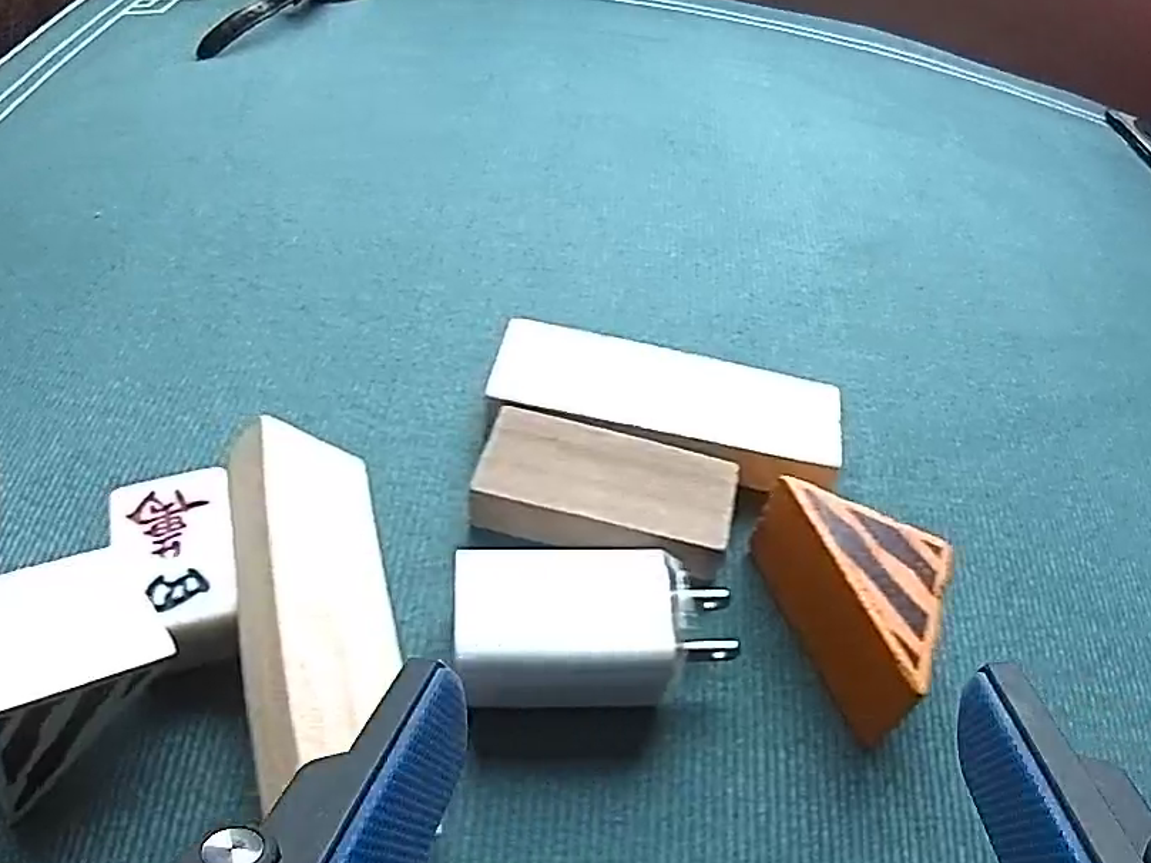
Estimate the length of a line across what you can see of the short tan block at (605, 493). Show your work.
True size: about 6.0 cm
Endpoints: (476, 465), (731, 520)
Size in the image = sqrt((731 - 476)^2 + (520 - 465)^2) = 261 px
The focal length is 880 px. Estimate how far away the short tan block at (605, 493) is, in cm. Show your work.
Depth = focal length * true size / size in the image = 880 * 6.0 / 261 = 20.2 cm
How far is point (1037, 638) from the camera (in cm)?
21.4
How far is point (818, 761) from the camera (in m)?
0.18
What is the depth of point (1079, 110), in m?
0.53
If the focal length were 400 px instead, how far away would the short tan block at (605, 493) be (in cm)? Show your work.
Depth = focal length * true size / size in the image = 400 * 6.0 / 261 = 9.2 cm
